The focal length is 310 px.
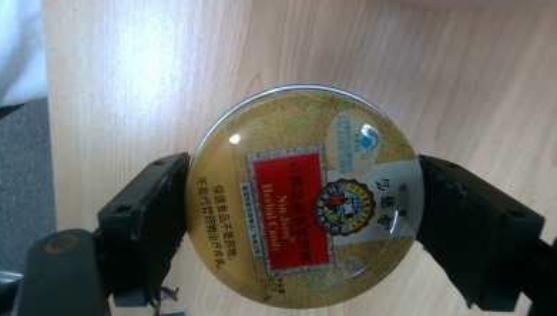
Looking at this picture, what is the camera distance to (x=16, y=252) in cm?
94.0

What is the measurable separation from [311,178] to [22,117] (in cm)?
98.0

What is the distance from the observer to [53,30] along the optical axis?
173mm

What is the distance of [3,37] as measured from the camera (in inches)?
7.56

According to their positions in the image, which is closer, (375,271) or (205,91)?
(375,271)

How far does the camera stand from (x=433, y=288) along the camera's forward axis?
0.890 ft

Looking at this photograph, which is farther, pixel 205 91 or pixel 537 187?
pixel 537 187

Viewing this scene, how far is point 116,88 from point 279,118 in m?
0.153

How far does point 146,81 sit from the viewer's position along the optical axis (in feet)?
0.616

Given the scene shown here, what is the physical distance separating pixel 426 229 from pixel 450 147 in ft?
0.502

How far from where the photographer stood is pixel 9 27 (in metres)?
0.189

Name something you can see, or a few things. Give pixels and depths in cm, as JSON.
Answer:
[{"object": "round gold candy tin", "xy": [291, 224], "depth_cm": 8.6}]

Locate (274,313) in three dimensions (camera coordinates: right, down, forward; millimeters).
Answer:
(-4, 138, 271)

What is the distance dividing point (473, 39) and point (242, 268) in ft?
0.639

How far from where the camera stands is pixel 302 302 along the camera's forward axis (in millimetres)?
92

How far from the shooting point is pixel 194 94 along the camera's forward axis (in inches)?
7.59

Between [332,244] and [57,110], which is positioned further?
[57,110]

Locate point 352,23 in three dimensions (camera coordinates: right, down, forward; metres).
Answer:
(0.043, -0.079, 0.183)
